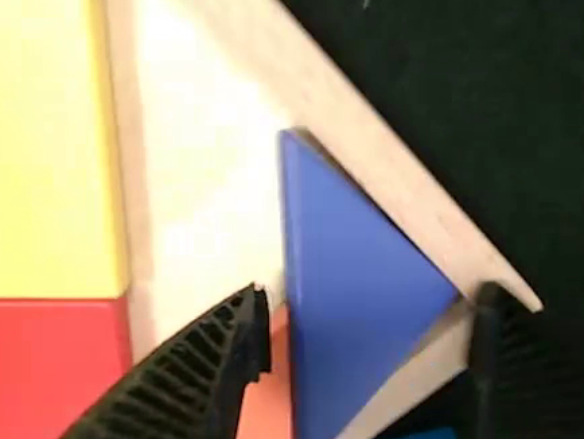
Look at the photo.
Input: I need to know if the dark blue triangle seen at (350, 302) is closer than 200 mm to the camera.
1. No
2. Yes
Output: 2.
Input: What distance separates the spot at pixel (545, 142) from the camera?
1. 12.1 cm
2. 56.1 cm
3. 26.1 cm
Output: 1.
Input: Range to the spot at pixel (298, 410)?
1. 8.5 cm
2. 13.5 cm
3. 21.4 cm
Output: 2.
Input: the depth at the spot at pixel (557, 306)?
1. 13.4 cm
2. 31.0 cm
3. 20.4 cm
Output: 1.
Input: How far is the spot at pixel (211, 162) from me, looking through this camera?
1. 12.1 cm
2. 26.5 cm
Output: 1.
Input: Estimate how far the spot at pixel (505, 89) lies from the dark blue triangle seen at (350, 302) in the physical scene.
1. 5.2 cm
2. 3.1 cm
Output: 1.
